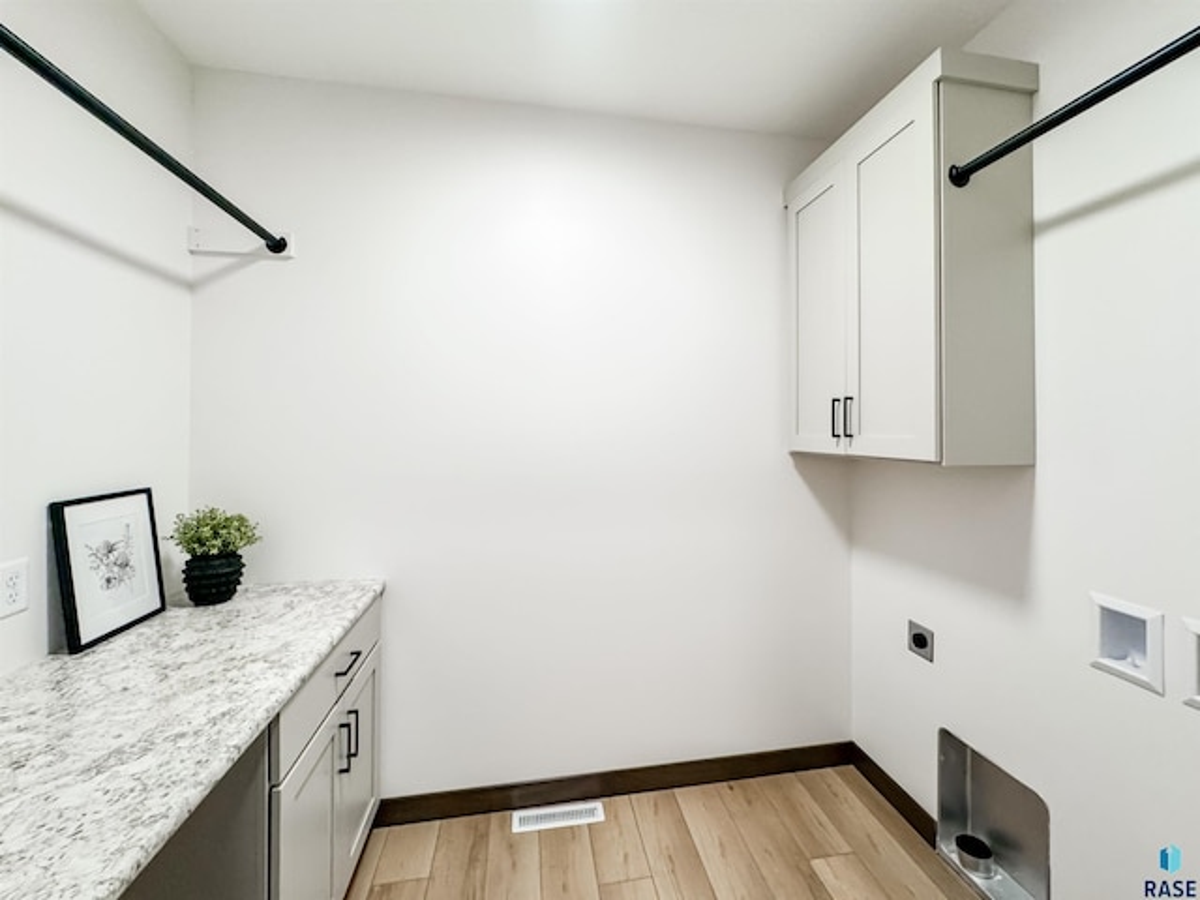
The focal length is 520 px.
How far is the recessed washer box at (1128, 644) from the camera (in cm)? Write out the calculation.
Opposite edges: (1094, 594), (1162, 694)
Real span ~ 27.9 cm
Apparent span = sqrt((1162 - 1094)**2 + (694 - 594)**2) = 121 px
Distance from the camera = focal length * real span / apparent span = 520 * 27.9 / 121 = 119.9 cm
